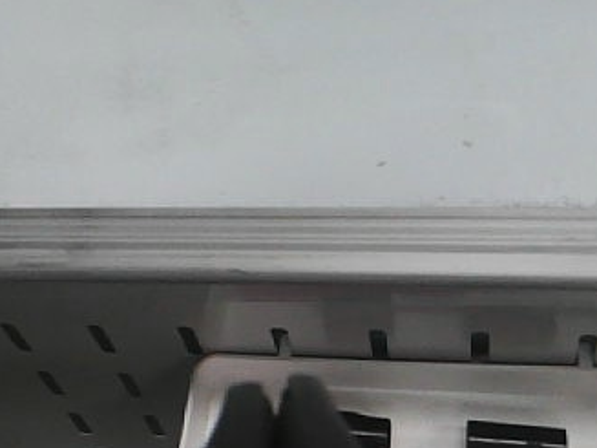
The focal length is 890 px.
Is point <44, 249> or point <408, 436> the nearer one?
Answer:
Point <44, 249>, I think.
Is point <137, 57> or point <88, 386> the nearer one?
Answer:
Point <137, 57>, I think.
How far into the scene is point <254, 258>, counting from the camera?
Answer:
Close to 0.239 meters.
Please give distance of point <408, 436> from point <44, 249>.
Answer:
About 0.190 meters apart.
